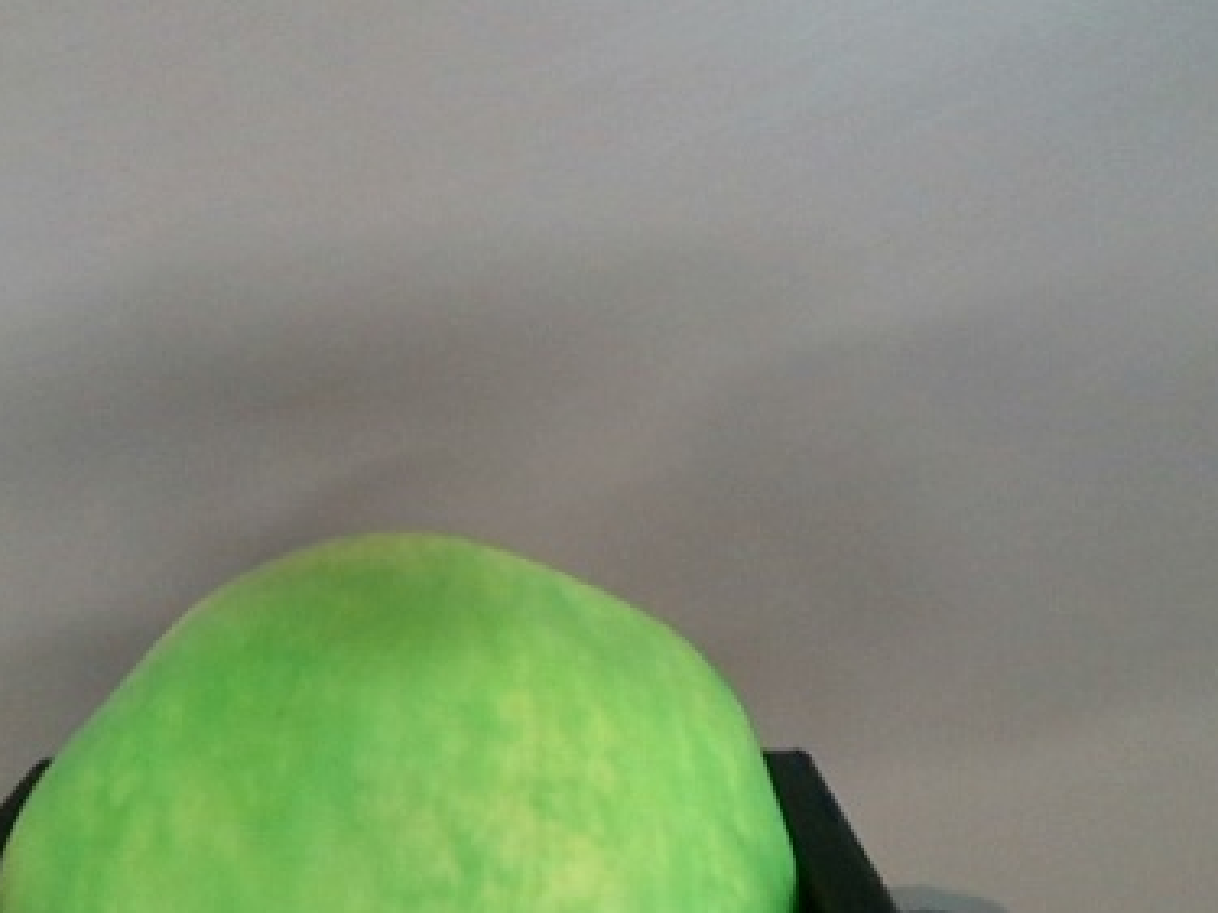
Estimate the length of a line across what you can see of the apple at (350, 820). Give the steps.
Physical size: about 7.1 cm
Opposite edges: (17, 820), (781, 820)
Size in the image = 781 - 17 = 764 px
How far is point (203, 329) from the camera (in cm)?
21.9
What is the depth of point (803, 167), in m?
0.208
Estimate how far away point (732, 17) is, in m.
0.205
